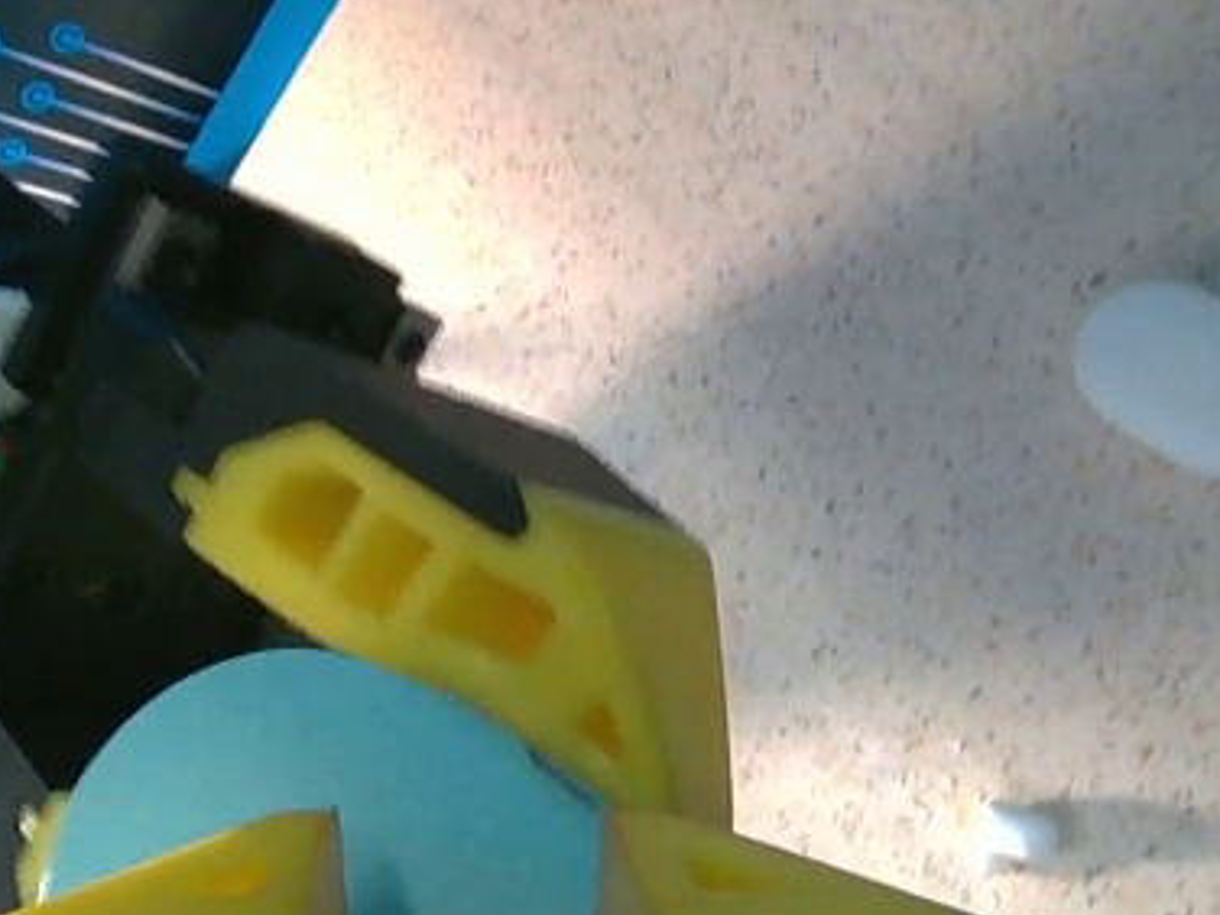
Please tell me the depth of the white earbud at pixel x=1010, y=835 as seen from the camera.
34.5 centimeters
